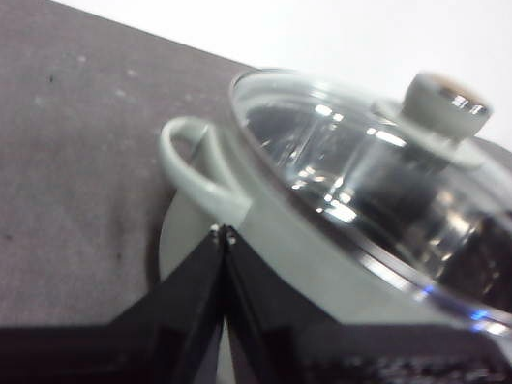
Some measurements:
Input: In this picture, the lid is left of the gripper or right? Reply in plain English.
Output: right
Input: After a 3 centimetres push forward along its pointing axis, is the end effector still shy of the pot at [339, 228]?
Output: yes
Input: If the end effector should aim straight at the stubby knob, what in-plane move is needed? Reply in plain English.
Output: That's 12.1 centimetres right and 1.0 centimetres up.
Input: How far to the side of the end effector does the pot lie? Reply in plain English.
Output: Roughly 4.7 centimetres right for the pot.
